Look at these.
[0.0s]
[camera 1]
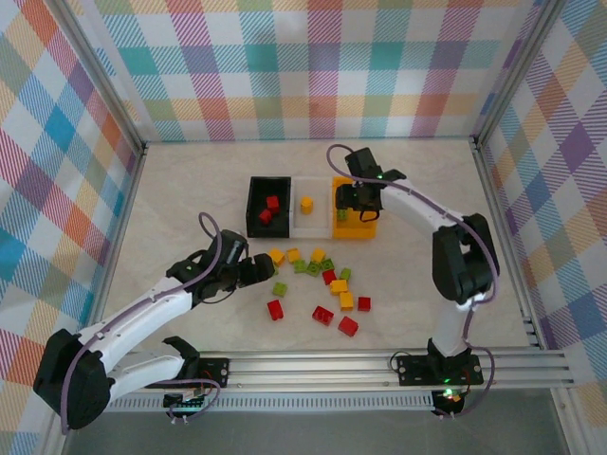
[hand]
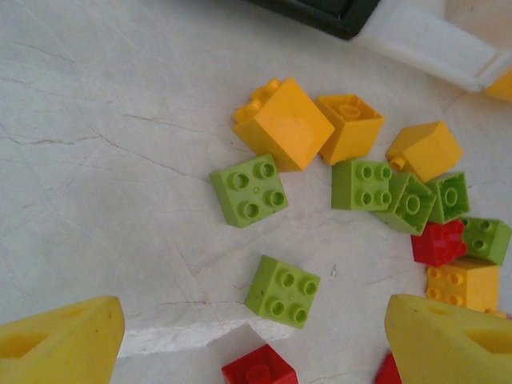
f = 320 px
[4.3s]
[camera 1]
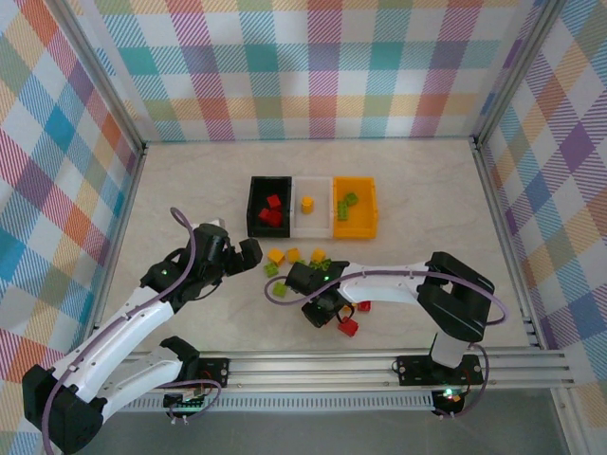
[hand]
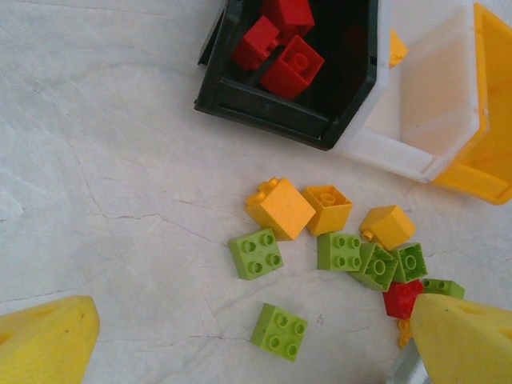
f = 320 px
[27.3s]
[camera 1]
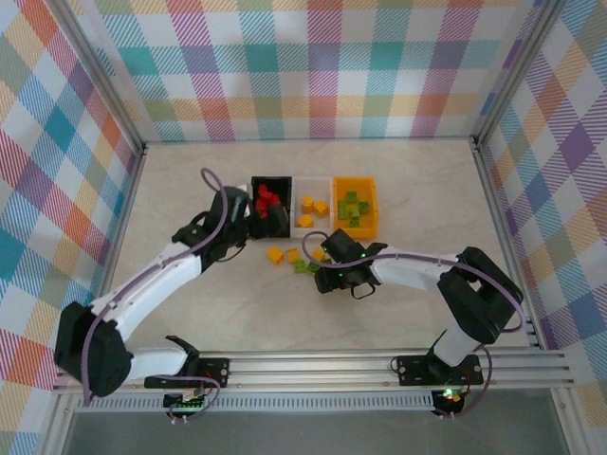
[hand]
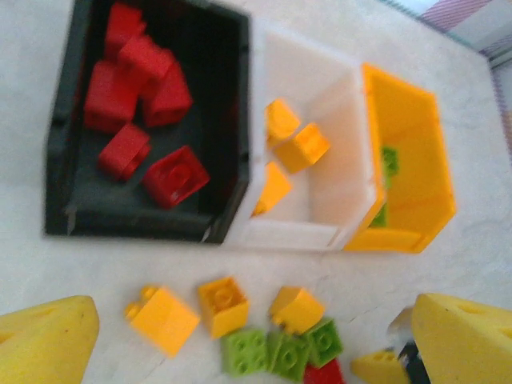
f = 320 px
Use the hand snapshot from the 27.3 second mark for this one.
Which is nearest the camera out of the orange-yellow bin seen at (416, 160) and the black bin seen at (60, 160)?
It's the black bin.
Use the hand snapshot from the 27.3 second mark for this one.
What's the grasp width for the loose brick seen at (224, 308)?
Maybe 0.036 m.
